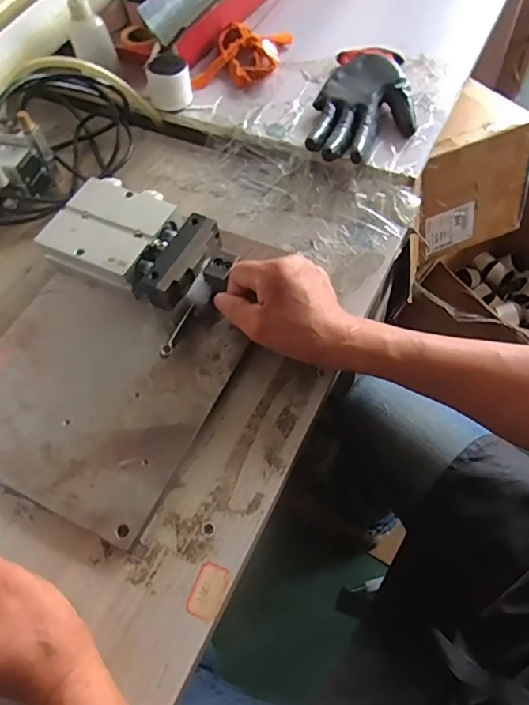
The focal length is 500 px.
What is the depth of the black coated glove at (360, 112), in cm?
59.3
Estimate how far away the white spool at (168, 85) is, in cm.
61.9
